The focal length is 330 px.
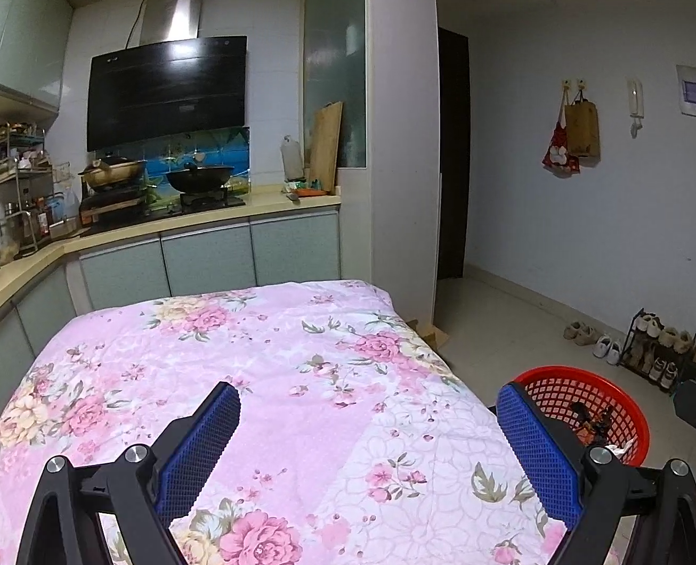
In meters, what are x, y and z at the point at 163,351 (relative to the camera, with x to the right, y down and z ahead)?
(-0.278, 0.099, 0.429)

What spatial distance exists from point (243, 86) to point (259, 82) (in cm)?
16.3

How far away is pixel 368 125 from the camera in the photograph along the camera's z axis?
1.043 metres

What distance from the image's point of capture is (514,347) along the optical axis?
62.31 inches

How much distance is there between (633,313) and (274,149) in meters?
2.277

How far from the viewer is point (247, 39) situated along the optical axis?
129.4cm

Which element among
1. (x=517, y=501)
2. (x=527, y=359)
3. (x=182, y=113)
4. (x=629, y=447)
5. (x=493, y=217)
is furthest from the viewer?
(x=493, y=217)

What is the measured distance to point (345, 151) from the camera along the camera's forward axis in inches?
50.20

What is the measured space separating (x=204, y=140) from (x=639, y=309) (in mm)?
2594

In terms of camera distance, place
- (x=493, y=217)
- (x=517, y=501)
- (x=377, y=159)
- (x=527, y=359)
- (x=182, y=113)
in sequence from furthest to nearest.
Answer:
(x=493, y=217), (x=527, y=359), (x=182, y=113), (x=377, y=159), (x=517, y=501)

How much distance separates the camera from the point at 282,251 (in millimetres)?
1328

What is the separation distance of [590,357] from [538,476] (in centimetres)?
187.0

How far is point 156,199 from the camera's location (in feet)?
4.884

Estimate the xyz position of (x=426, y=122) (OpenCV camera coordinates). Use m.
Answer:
(0.289, -0.608, 1.115)

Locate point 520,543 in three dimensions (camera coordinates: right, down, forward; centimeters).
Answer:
(12.5, 19.2, 15.9)

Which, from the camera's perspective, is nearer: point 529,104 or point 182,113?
point 182,113

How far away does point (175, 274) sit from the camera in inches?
45.41

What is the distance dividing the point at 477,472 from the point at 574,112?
2.035 m

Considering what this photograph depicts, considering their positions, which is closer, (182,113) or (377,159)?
(377,159)

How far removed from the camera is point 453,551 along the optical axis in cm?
16.6

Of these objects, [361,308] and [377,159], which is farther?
[377,159]

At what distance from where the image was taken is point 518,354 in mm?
1516

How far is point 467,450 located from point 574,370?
0.795ft
